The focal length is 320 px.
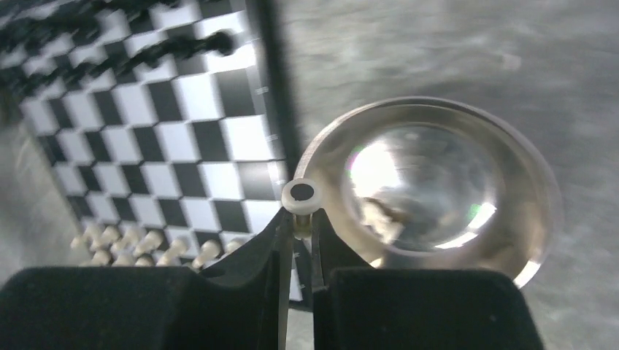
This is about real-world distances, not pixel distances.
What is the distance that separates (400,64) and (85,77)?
0.25 m

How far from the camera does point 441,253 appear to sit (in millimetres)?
216

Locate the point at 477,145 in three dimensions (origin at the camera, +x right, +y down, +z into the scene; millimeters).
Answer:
(96, -17, 187)

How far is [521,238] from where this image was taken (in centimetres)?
18.4

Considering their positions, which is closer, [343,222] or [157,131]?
[343,222]

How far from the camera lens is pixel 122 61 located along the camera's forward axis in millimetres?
230

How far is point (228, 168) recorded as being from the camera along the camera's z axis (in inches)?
9.44

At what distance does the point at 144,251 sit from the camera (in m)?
0.32

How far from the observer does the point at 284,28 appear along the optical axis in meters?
0.20

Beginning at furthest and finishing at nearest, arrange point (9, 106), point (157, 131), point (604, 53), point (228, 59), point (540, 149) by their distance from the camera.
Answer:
point (9, 106) > point (157, 131) > point (228, 59) > point (540, 149) > point (604, 53)

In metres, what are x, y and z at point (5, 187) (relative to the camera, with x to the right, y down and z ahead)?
(-0.402, 0.018, 0.407)

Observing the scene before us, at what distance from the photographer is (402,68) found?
185mm

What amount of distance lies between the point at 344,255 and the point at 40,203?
18.38 inches

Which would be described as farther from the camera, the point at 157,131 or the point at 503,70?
the point at 157,131

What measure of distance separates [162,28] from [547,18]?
0.739 ft

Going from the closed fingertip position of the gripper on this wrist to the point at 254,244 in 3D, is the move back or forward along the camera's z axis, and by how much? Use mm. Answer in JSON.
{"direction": "back", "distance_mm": 54}

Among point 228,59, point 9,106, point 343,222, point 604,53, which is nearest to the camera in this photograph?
point 604,53

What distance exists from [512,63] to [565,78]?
0.086ft

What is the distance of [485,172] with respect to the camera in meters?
0.19

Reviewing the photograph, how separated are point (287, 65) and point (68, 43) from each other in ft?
0.60

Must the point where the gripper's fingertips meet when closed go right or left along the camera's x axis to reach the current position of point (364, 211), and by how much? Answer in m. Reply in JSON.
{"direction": "right", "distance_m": 0.041}

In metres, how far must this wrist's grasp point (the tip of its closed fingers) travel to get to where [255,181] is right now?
0.10

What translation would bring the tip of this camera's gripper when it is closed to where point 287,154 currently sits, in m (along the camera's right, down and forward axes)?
(-0.013, -0.032, 0.071)

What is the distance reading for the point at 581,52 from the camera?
0.505 ft

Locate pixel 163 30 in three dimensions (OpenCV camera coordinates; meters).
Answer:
(-0.103, -0.097, 0.212)

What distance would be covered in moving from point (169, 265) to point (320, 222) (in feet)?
0.85

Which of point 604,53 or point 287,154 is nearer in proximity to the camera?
point 604,53
